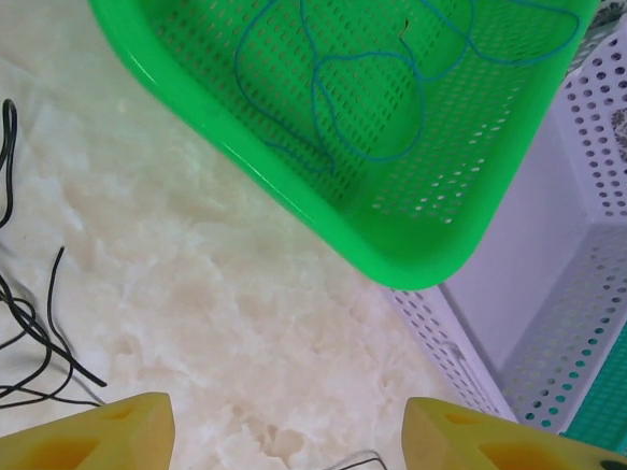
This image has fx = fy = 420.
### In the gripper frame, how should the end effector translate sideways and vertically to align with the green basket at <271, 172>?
It's 0.3 inches to the left and 0.9 inches up.

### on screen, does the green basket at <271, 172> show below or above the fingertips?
The green basket at <271, 172> appears above the fingertips in the photo.

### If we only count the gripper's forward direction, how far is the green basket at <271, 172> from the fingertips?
That'd be 4.8 inches.

